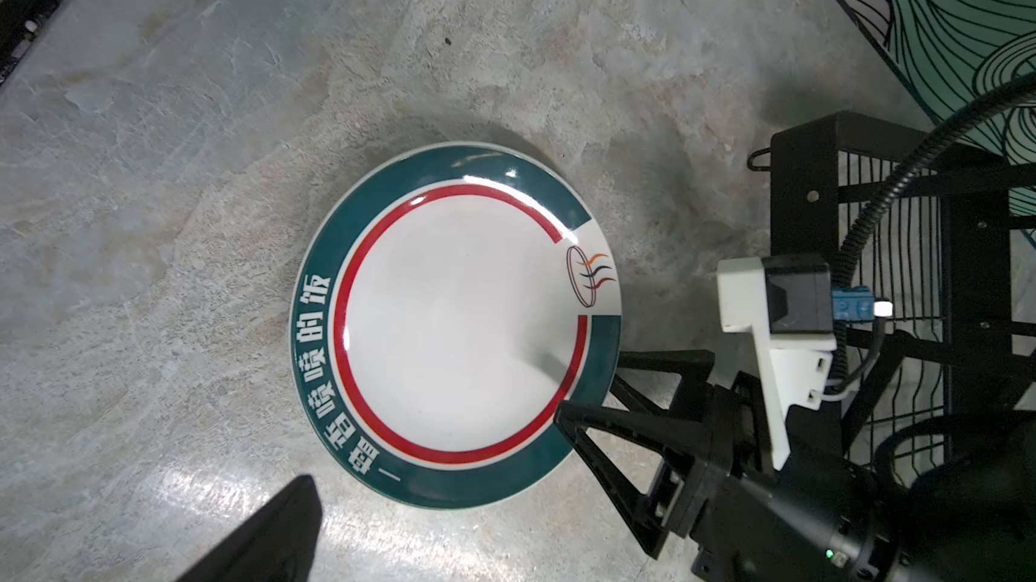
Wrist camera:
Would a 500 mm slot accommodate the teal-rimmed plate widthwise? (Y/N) Y
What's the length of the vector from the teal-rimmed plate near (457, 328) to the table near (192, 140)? 169 mm
